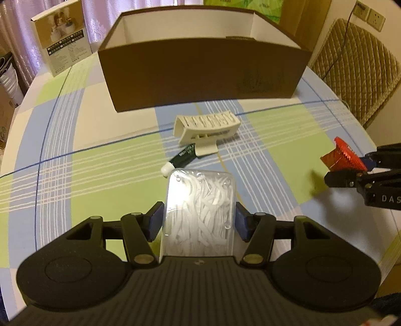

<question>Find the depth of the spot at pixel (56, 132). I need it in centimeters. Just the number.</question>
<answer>26.0</answer>
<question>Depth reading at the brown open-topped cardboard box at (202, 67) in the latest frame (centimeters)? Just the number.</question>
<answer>24.9</answer>
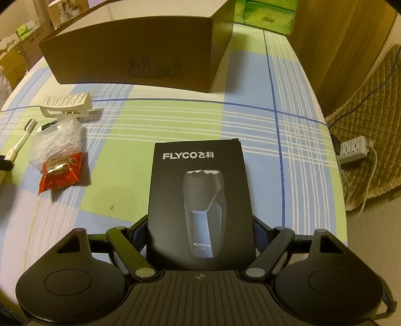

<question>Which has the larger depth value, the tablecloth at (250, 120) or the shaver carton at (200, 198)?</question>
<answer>tablecloth</answer>
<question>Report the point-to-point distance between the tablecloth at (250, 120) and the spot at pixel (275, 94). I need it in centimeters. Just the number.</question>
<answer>8.0</answer>
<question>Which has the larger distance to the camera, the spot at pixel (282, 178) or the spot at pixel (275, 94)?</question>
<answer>spot at pixel (275, 94)</answer>
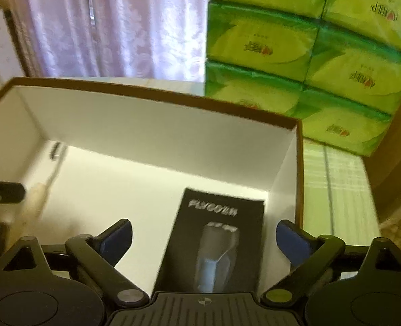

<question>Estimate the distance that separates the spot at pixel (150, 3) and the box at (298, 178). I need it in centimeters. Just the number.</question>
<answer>119.7</answer>
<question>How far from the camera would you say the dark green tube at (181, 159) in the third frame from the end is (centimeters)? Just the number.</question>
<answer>23.7</answer>
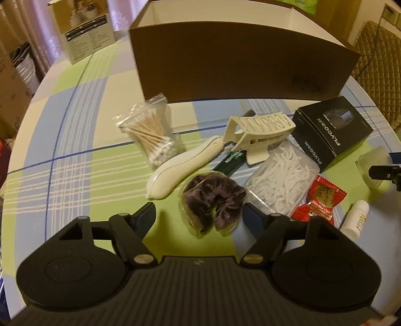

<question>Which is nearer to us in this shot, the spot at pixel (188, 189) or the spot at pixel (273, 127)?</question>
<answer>spot at pixel (188, 189)</answer>
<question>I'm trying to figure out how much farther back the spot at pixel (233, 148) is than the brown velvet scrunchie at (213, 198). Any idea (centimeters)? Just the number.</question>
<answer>2.3</answer>
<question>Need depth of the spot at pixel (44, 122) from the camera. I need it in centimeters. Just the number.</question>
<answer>24.4</answer>
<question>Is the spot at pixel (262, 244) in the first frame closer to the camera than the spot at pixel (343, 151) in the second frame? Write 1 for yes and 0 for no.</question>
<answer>1</answer>
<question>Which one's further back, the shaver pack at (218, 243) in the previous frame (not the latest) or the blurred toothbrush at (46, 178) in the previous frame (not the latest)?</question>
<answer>blurred toothbrush</answer>
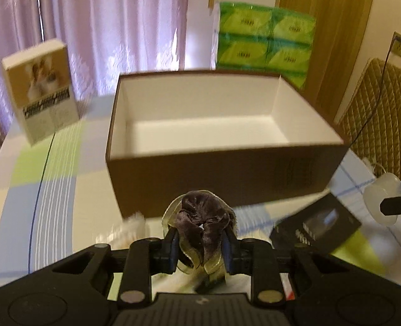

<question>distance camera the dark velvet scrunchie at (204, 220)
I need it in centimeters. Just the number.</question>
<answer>13.8</answer>
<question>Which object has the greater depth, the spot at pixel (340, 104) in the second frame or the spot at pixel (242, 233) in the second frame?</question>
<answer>spot at pixel (340, 104) in the second frame</answer>
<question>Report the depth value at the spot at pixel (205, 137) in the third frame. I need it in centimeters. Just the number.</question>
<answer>24.2</answer>
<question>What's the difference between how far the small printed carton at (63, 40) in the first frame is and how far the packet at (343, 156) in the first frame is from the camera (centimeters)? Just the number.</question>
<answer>14.9</answer>
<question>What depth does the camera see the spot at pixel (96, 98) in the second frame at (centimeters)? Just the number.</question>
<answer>26.0</answer>
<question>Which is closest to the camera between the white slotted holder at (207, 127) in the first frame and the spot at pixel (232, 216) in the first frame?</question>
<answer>spot at pixel (232, 216) in the first frame</answer>
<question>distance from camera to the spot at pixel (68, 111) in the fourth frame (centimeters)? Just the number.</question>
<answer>25.5</answer>
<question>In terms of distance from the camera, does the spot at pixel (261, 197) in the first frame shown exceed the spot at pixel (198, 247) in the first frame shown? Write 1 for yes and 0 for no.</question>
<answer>1</answer>
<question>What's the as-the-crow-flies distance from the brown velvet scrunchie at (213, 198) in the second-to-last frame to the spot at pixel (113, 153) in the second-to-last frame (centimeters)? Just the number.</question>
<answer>13.9</answer>
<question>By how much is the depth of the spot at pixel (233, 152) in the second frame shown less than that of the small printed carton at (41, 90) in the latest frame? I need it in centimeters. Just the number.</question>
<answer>22.8</answer>
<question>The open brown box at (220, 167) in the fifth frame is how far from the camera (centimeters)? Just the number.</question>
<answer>27.4</answer>
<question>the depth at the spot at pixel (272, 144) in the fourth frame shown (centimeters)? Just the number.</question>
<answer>21.2</answer>
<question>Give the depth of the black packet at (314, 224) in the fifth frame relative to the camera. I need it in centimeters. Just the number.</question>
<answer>28.2</answer>
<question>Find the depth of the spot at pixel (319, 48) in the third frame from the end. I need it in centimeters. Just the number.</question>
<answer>24.2</answer>
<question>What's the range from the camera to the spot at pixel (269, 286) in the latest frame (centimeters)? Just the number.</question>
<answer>6.4</answer>
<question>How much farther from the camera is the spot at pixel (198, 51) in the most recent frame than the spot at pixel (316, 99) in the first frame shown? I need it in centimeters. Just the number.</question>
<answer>95.5</answer>
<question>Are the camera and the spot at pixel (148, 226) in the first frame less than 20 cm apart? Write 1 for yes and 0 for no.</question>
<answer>1</answer>
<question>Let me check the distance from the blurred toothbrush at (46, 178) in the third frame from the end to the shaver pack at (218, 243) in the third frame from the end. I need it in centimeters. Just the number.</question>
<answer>24.0</answer>
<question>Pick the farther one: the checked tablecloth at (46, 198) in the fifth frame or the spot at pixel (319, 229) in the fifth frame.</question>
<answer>checked tablecloth at (46, 198) in the fifth frame</answer>
